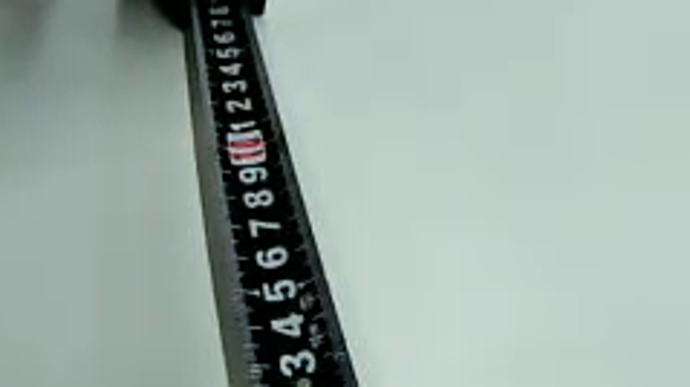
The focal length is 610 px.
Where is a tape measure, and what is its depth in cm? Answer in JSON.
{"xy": [287, 353], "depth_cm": 12.6}
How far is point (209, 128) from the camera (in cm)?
18.0
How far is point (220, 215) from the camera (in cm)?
15.8
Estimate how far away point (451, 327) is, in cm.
14.9
